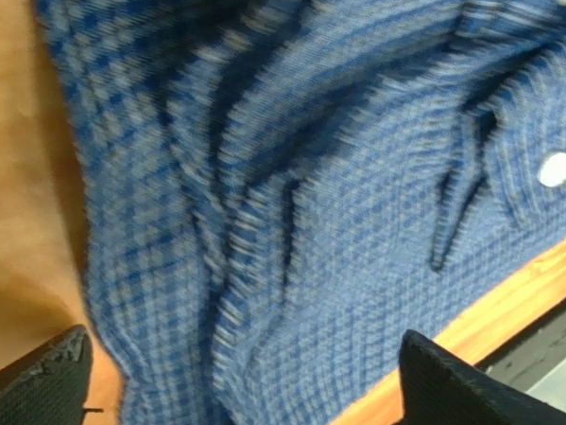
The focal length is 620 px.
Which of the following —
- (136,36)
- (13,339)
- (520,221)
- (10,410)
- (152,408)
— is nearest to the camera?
(10,410)

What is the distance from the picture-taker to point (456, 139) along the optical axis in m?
0.200

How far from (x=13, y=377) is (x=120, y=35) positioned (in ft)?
0.210

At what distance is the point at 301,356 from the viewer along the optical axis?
0.721 ft

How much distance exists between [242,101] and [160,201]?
30mm

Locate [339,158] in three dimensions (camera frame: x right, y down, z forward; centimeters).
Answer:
(1.5, -1.4, 16.4)

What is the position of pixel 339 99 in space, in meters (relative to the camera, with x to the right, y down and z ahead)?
(0.014, -0.028, 0.159)

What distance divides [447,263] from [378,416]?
139 mm

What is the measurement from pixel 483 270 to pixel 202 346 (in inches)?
6.36

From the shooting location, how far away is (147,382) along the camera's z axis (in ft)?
0.564

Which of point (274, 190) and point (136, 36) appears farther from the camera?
point (274, 190)

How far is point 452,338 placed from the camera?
36.2cm

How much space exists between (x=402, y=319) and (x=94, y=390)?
0.452 feet

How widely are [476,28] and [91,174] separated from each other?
0.385ft

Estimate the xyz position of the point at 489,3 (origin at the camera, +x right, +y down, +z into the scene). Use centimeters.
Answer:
(5.6, -5.6, 17.6)

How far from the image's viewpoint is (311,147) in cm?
15.9

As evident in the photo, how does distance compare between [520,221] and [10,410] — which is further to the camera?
[520,221]

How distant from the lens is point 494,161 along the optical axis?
0.222m

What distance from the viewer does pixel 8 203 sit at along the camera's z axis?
0.387ft

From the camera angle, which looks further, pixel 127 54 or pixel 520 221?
pixel 520 221

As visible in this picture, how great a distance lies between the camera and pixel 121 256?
14.2 cm

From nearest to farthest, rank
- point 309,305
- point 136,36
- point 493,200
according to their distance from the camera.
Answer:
point 136,36, point 309,305, point 493,200

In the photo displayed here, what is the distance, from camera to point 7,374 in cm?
10.5
